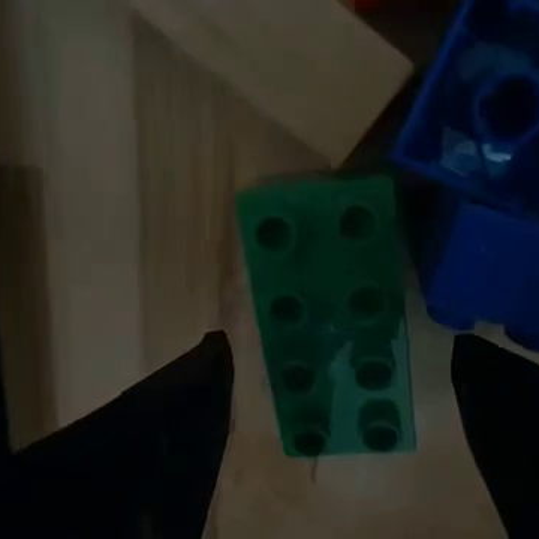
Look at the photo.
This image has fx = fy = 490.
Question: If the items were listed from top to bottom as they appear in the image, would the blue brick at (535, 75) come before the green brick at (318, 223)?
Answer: yes

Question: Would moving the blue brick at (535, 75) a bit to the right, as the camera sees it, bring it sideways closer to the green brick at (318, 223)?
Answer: no

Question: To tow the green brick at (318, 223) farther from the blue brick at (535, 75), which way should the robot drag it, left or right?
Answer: left

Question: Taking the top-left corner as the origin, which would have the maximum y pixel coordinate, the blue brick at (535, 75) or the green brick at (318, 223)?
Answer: the green brick

